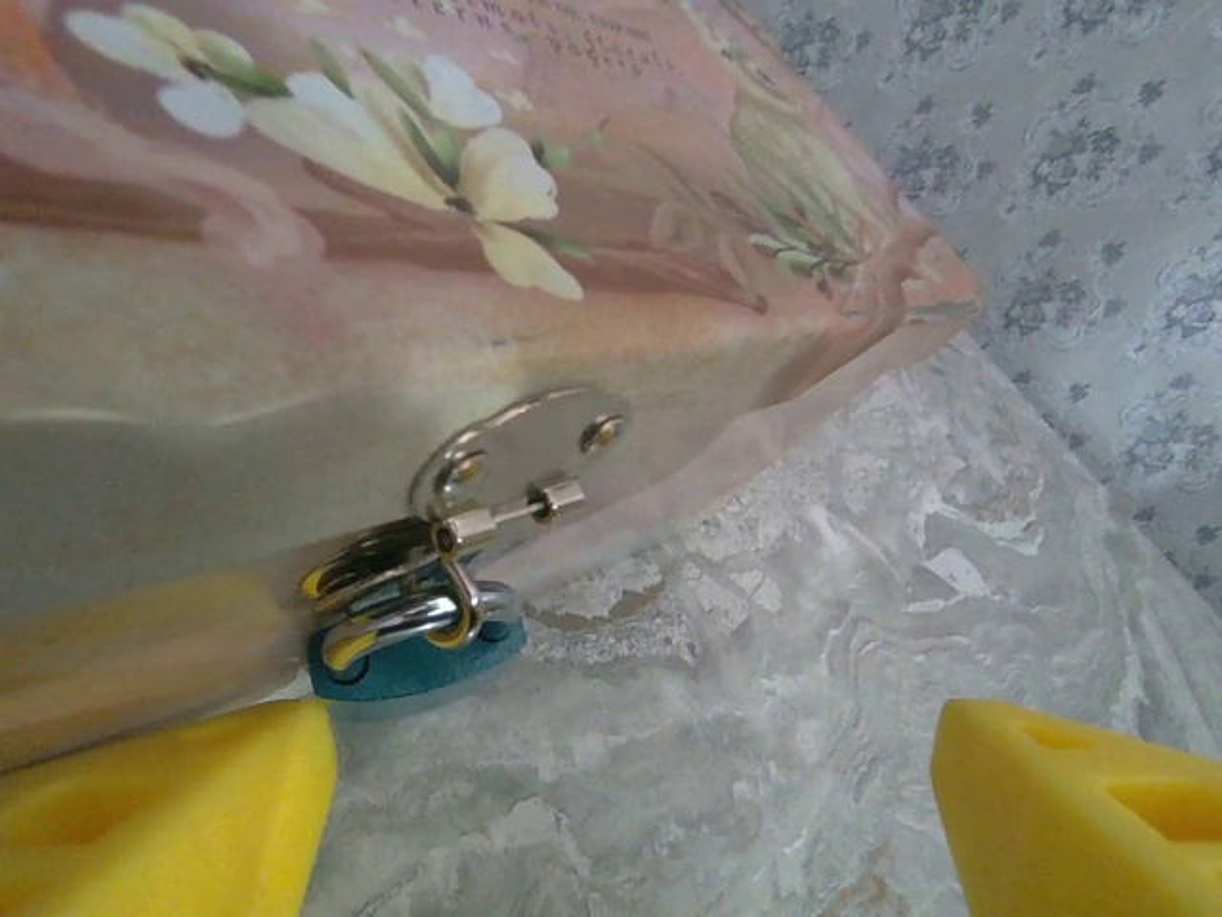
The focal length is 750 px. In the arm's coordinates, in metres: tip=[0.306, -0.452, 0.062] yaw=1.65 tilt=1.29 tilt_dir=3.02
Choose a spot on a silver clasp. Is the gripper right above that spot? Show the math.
Silver clasp: pixel (520, 446)
Spot straight below the gripper: (477, 836)
Gap right in the image ≈ -0.032 m (as if seen from straight overhead; perspective puts the point's pixel right of the landing spot)
Gap up in the image ≈ 0.009 m
Image right, in the arm's axes = (cos(yaw), sin(yaw)) = (cos(1.65), sin(1.65)) = (-0.079, 0.997)
Image up, in the arm's axes = (-sin(yaw), cos(yaw)) = (-0.997, -0.079)
Move = gap right × image right + gap up × image up = -0.032 × (-0.079, 0.997) + 0.009 × (-0.997, -0.079) = (-0.006, -0.033) m
New position = tip + move = (0.306, -0.452) + (-0.006, -0.033) = (0.300, -0.485) m
Length of the move = √((-0.006)² + (-0.033)²) = 0.034 m
Lined up (within 0.02 m)? 0.034 ≥ 0.02, so no
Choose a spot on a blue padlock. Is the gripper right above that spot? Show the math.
Blue padlock: pixel (415, 661)
Spot straight below the gripper: (477, 836)
Gap right in the image ≈ -0.025 m
Gap up in the image ≈ 0.009 m
Image right, in the arm's axes = (cos(yaw), sin(yaw)) = (cos(1.65), sin(1.65)) = (-0.079, 0.997)
Image up, in the arm's axes = (-sin(yaw), cos(yaw)) = (-0.997, -0.079)
Move = gap right × image right + gap up × image up = -0.025 × (-0.079, 0.997) + 0.009 × (-0.997, -0.079) = (-0.007, -0.026) m
New position = tip + move = (0.306, -0.452) + (-0.007, -0.026) = (0.299, -0.478) m
Length of the move = √((-0.007)² + (-0.026)²) = 0.027 m
Lined up (within 0.02 m)? 0.027 ≥ 0.02, so no
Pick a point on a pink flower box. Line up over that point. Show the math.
Pink flower box: pixel (289, 251)
Spot straight below the gripper: (477, 836)
Gap right in the image ≈ -0.057 m
Gap up in the image ≈ 0.006 m
Image right, in the arm's axes = (cos(yaw), sin(yaw)) = (cos(1.65), sin(1.65)) = (-0.079, 0.997)
Image up, in the arm's axes = (-sin(yaw), cos(yaw)) = (-0.997, -0.079)
Move = gap right × image right + gap up × image up = -0.057 × (-0.079, 0.997) + 0.006 × (-0.997, -0.079) = (-0.001, -0.057) m
New position = tip + move = (0.306, -0.452) + (-0.001, -0.057) = (0.305, -0.509) m
Length of the move = √((-0.001)² + (-0.057)²) = 0.057 m
Lined up before moving (within 0.02 m)? 0.057 ≥ 0.02, so no
